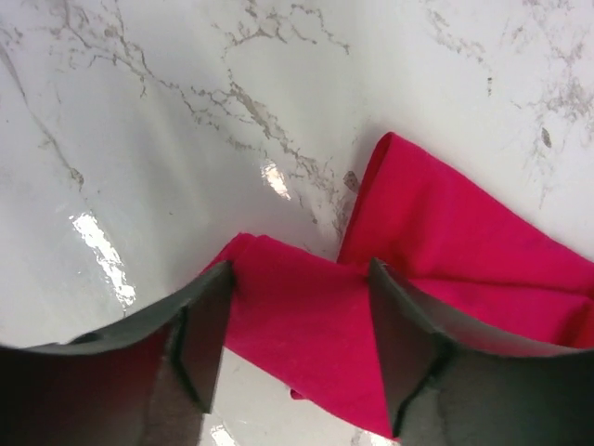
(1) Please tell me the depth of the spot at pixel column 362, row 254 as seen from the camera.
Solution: ~7.1 inches
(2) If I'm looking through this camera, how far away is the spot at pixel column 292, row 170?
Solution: ~6.7 inches
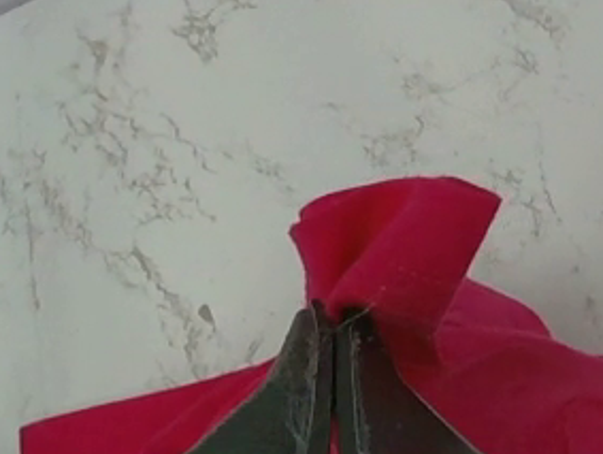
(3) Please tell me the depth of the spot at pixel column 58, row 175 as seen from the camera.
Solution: ~22.7 inches
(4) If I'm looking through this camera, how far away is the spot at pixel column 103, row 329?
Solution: ~20.2 inches
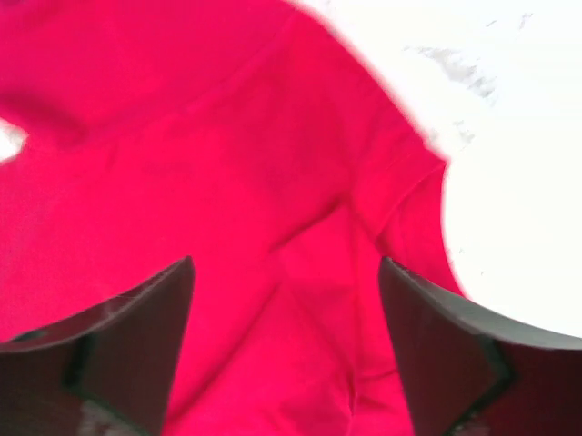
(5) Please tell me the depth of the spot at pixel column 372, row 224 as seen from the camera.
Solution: ~9.1 inches
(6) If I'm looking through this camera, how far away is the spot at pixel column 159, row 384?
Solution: ~4.4 inches
